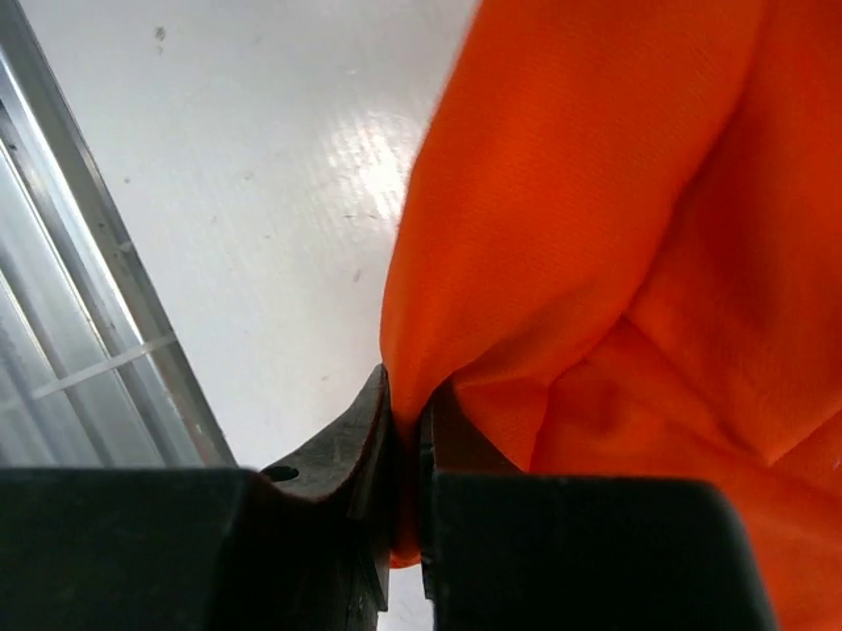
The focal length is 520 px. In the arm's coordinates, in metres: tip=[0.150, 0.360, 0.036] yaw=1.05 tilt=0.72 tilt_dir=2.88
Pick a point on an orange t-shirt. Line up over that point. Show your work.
Orange t-shirt: at (615, 270)
Spot straight below the gripper: (433, 354)
Gap right in the picture ≈ 0.053 m
Gap up in the picture ≈ 0.032 m
Picture right, in the arm's axes = (cos(yaw), sin(yaw)) = (cos(1.05), sin(1.05)) = (0.498, 0.867)
Picture up, in the arm's axes = (-sin(yaw), cos(yaw)) = (-0.867, 0.498)
Move = gap right × picture right + gap up × picture up = 0.053 × (0.498, 0.867) + 0.032 × (-0.867, 0.498) = (-0.001, 0.062) m
New position = tip + move = (0.150, 0.360) + (-0.001, 0.062) = (0.149, 0.422) m
Distance to move = √((-0.001)² + 0.062²) = 0.062 m
Lined up already (within 0.02 m)? 0.062 ≥ 0.02, so no
